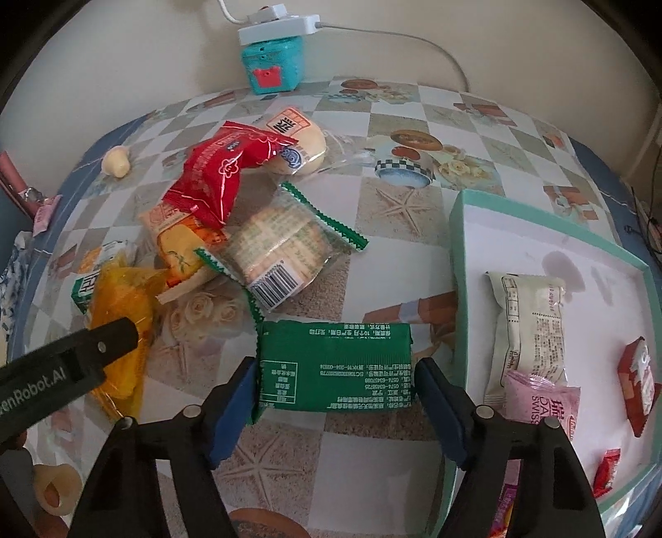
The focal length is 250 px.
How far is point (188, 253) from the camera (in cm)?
13.2
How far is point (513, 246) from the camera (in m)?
0.156
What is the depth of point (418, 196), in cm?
18.0
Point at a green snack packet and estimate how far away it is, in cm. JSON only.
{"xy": [315, 366], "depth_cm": 10.7}
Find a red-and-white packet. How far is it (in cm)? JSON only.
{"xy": [205, 191], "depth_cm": 13.5}
